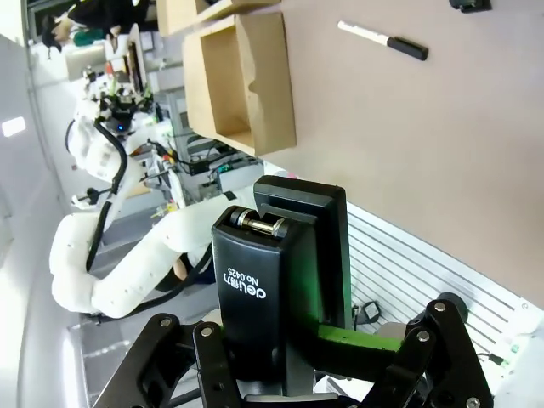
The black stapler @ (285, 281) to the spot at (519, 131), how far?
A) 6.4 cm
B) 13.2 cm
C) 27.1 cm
C
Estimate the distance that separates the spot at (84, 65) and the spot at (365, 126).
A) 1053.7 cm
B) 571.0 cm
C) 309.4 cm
B
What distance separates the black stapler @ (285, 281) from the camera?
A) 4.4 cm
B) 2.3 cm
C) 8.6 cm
C
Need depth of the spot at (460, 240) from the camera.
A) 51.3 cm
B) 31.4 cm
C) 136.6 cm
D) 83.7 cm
B
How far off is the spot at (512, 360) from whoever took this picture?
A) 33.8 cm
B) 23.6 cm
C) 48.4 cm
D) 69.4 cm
A
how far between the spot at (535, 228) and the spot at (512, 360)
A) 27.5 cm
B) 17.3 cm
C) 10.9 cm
A
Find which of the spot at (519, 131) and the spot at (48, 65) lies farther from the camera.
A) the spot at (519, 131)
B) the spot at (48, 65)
B
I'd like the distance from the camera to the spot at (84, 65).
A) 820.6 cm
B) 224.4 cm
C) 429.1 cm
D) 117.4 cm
C
